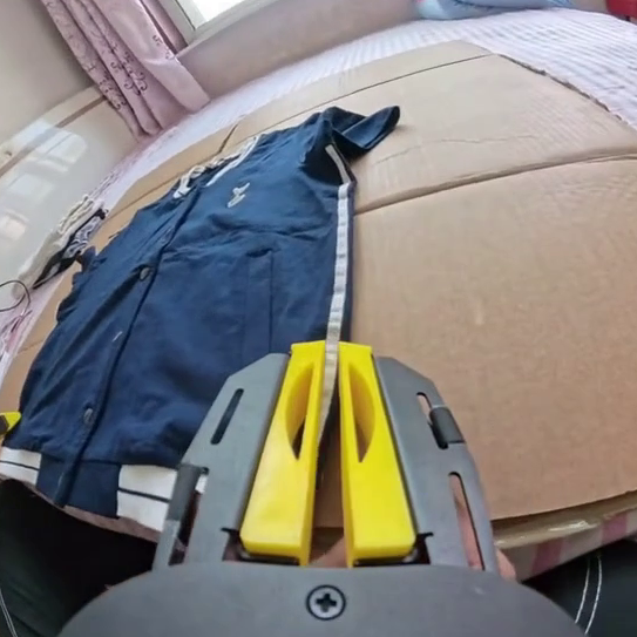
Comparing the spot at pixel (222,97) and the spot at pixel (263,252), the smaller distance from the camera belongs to the spot at pixel (263,252).
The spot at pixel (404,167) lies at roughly 35.6 cm from the camera.
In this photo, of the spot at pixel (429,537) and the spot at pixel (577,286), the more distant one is the spot at pixel (577,286).
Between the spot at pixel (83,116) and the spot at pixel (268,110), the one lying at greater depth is the spot at pixel (83,116).
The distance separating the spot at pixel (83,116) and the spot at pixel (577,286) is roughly 264.9 cm.
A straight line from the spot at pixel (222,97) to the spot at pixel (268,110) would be 133.0 cm long.
